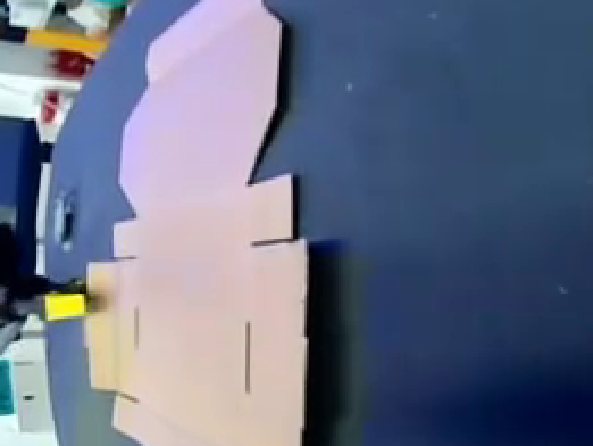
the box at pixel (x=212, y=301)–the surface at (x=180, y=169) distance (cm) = 12.2
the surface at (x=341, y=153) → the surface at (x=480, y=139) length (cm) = 8.0
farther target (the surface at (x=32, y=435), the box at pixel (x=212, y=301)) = surface at (x=32, y=435)
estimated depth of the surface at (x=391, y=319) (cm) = 20.9
